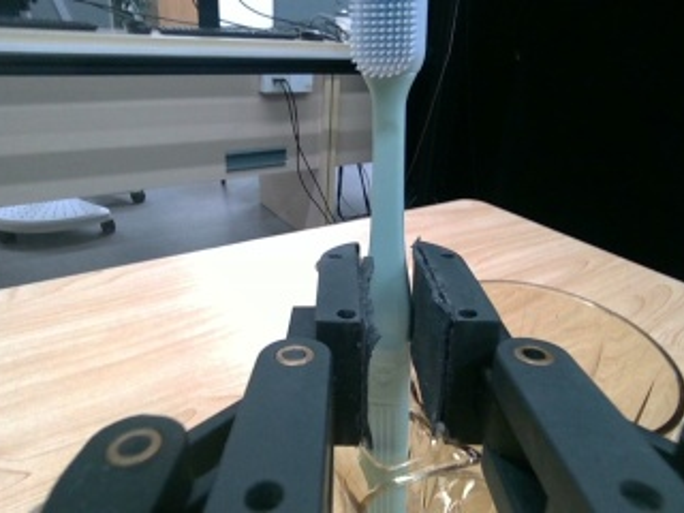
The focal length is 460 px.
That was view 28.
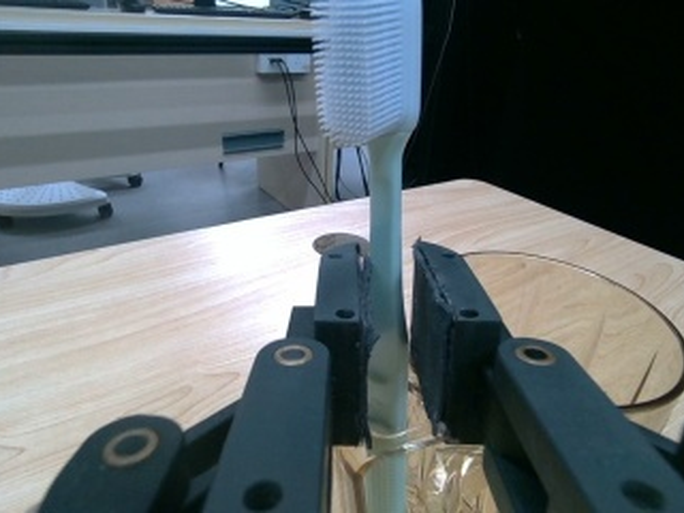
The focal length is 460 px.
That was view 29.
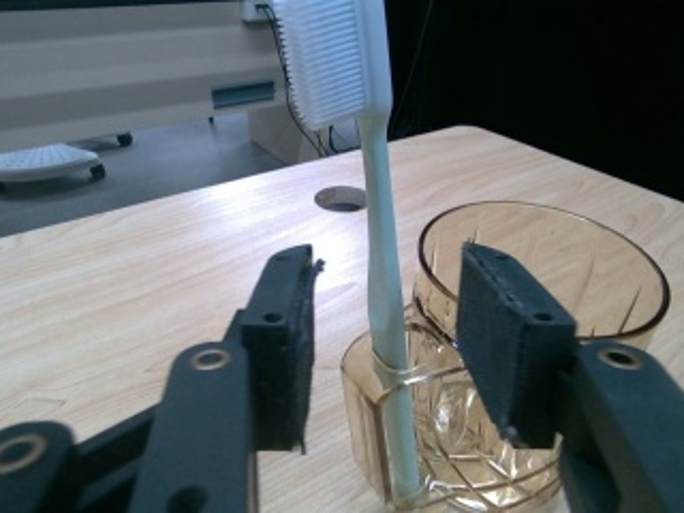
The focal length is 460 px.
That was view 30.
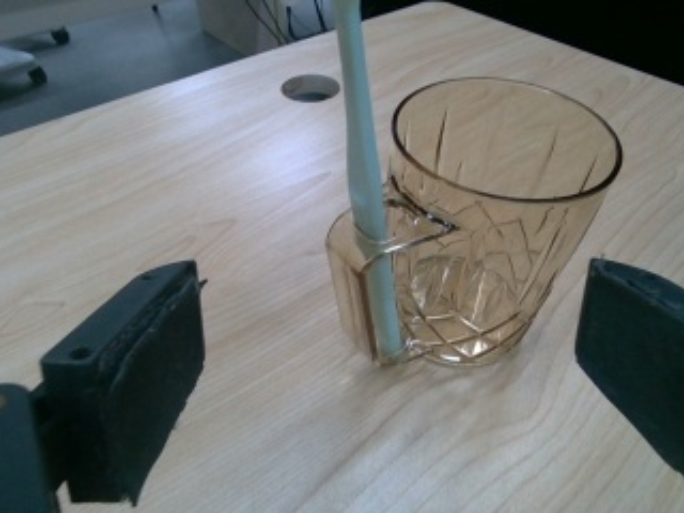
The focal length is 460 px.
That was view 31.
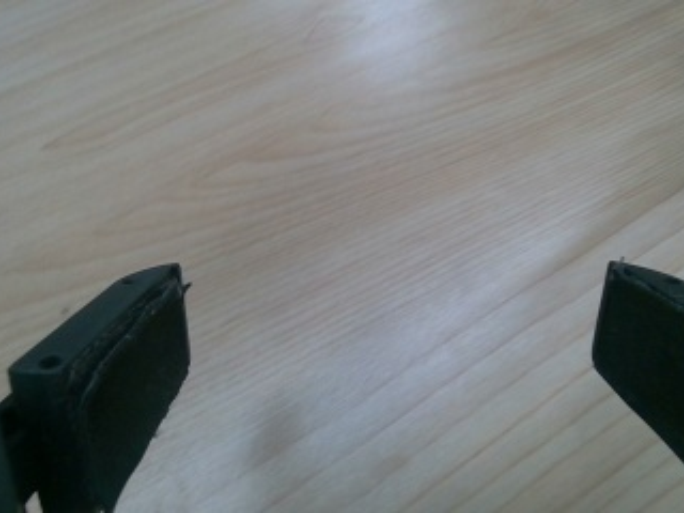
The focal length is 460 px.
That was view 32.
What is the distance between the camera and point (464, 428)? 5.2 inches.
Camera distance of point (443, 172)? 7.0 inches.
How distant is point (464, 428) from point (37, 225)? 6.7 inches.
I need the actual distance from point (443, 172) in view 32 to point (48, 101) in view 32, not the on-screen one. 7.1 inches.
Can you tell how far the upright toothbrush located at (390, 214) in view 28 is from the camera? 3.7 inches.
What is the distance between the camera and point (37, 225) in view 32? 6.9 inches.
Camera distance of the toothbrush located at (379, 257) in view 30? 4.2 inches.
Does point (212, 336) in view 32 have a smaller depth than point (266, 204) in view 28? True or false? True.
